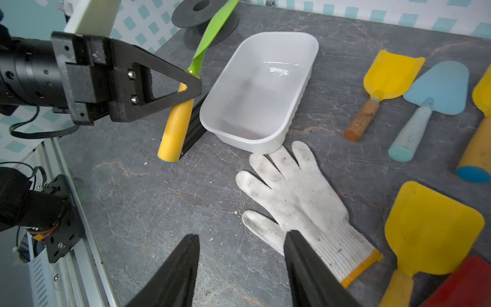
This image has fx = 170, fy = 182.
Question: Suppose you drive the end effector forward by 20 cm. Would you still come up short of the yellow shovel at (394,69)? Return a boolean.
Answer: True

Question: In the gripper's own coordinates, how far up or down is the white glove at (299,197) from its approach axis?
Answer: Down 9.4 cm

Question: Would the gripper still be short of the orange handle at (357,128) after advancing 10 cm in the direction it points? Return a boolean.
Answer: True

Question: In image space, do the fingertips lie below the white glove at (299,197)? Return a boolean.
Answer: True

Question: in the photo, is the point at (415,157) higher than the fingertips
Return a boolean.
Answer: True

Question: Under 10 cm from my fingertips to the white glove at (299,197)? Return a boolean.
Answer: False

